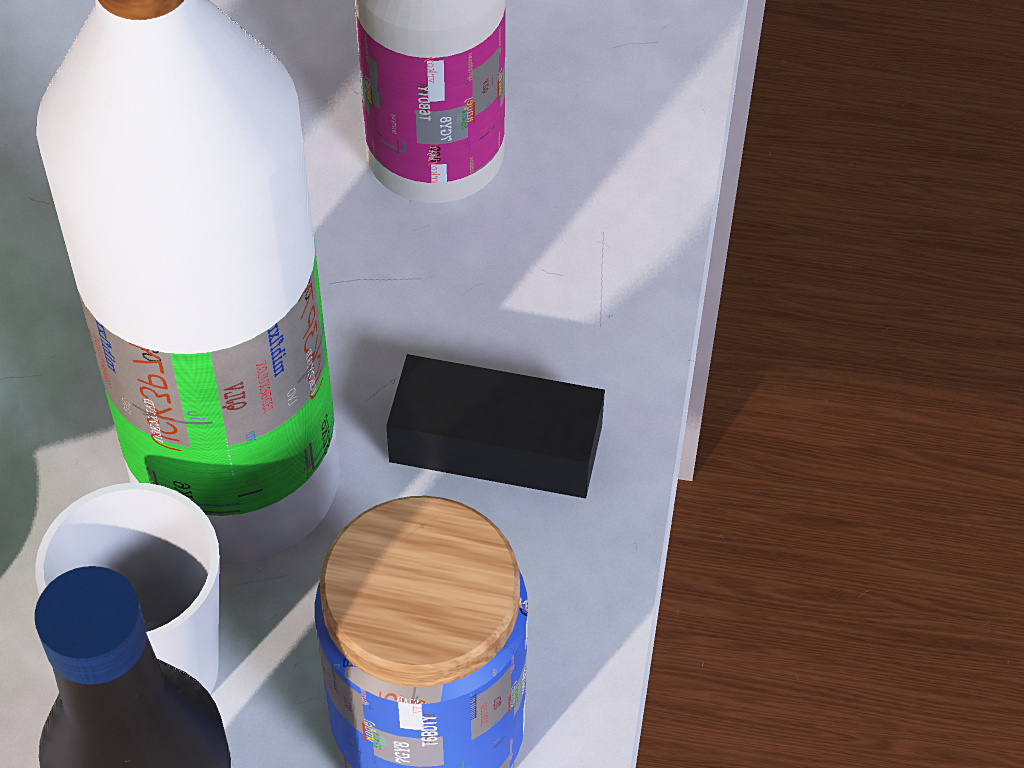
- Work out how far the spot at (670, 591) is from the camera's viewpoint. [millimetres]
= 1694
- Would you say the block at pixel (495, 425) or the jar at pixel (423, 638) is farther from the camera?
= block
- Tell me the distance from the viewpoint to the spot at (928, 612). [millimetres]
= 1686
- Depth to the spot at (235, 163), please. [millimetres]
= 697
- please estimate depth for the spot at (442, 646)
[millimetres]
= 734
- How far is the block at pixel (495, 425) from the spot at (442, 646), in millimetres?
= 177
